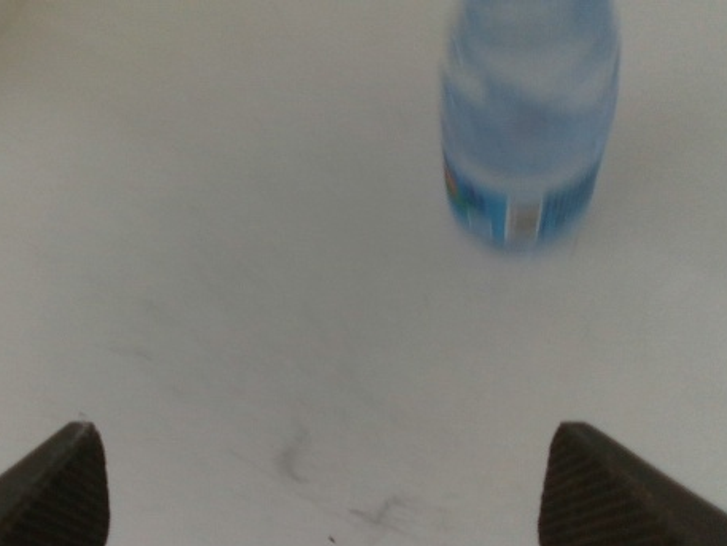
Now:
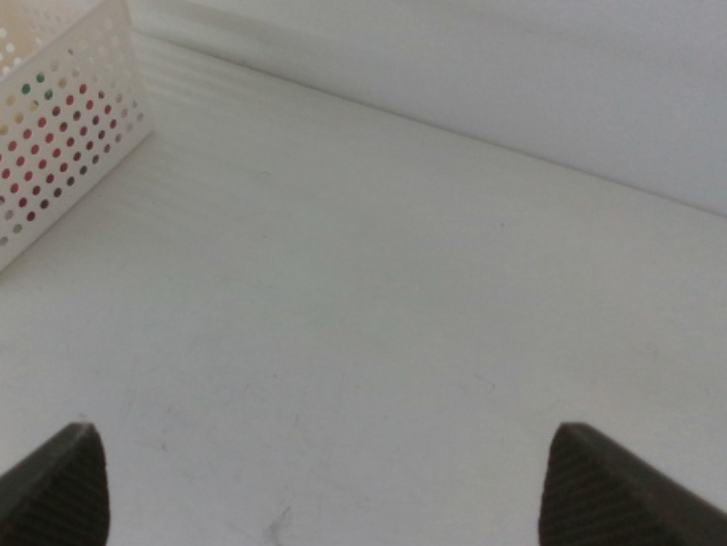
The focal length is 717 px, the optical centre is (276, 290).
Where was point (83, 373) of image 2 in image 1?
[32, 258]
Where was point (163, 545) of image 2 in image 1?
[146, 482]
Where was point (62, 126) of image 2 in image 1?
out of view
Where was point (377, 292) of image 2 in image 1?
[415, 117]
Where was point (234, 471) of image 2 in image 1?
[232, 382]
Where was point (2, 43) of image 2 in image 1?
out of view
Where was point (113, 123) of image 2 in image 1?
out of view
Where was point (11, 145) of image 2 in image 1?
out of view
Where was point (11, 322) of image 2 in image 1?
out of view
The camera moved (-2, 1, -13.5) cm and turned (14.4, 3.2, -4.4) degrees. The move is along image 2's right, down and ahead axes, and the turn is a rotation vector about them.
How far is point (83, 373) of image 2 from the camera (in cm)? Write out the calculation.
In image 1: (32, 258)
Lens distortion: small
Without the rotation = (32, 258) rotated by (-14.4, -3.2, 4.4) degrees = (-22, 420)
Parallax in x = -22 - 83 = -105 px
Pixels from centre = -22 - 276 = -298 px
Depth = (focal length * move right - pixels from centre * move ahead) / parallax = (717 * (-2) - (-298) * (-13.5)) / (-105) = (-1434 - 4023) / (-105) = -5457 / (-105) = 52.0 cm
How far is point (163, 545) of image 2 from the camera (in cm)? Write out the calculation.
In image 1: (146, 482)
Lens distortion: small
Without the rotation = (146, 482) rotated by (-14.4, -3.2, 4.4) degrees = (64, 684)
Parallax in y = 684 - 545 = 139 px
Pixels from centre = 684 - 290 = 394 px
Depth = (focal length * move down - pixels from centre * move ahead) / parallax = (717 * 1 - 394 * (-13.5)) / 139 = (717 - (-5319)) / 139 = 6036 / 139 = 43.4 cm
